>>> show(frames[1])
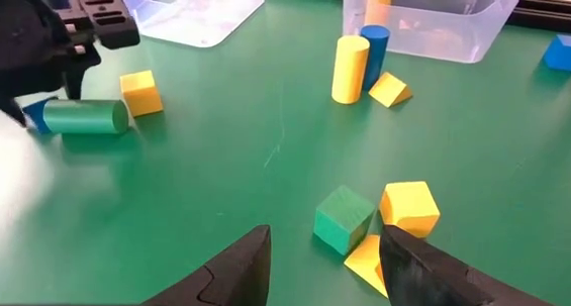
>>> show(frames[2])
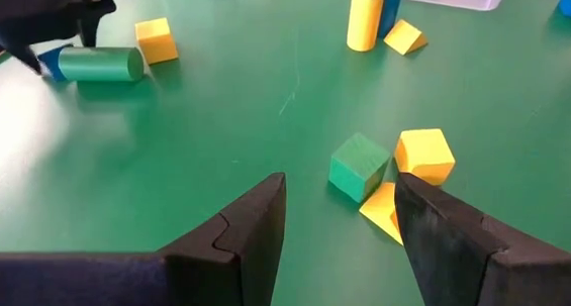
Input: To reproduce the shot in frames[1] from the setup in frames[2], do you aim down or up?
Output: up
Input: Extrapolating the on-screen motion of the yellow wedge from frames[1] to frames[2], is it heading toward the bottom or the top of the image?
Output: the top
